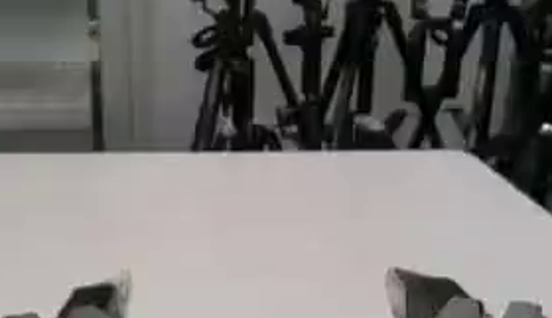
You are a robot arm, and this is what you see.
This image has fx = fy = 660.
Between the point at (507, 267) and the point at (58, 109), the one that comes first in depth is the point at (507, 267).
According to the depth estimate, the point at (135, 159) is 69.4cm from the camera.
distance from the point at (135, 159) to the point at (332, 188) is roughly 21.7cm
